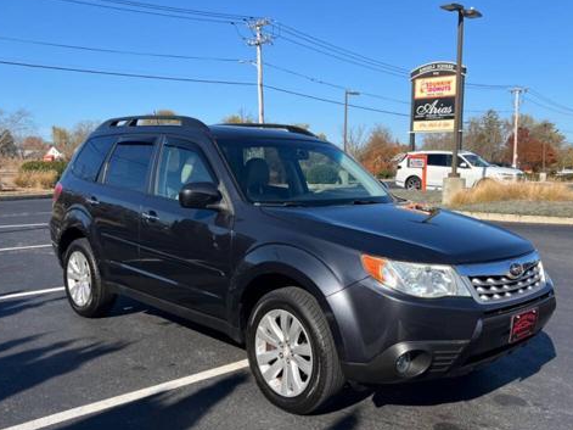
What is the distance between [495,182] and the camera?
58.3 ft

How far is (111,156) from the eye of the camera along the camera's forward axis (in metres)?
5.24

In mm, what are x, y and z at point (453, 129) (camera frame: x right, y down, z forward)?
(6735, -3442, 22043)

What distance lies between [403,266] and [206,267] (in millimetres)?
1522

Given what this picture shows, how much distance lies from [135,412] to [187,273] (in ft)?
3.38

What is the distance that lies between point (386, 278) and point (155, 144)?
8.41 ft

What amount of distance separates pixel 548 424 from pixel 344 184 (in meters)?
2.28

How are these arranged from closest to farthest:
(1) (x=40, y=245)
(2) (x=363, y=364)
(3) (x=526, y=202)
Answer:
(2) (x=363, y=364)
(1) (x=40, y=245)
(3) (x=526, y=202)

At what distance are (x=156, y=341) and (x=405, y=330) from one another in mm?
2595

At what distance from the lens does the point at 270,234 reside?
3481mm

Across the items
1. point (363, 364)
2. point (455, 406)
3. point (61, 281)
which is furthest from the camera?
point (61, 281)

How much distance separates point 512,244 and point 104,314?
3.86 meters

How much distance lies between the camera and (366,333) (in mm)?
2963

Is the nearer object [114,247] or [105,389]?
[105,389]

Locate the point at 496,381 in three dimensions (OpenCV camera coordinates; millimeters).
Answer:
(1527, 1210, 3926)

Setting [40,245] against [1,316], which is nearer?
[1,316]

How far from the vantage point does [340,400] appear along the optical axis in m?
3.64

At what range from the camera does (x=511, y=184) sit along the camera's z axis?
17699 millimetres

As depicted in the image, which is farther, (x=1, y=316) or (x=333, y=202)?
(x=1, y=316)

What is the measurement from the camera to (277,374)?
137 inches

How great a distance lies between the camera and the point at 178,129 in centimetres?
453

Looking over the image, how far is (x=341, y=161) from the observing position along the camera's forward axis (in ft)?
16.2

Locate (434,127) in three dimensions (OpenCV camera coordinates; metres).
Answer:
(6.71, -3.96, 24.71)
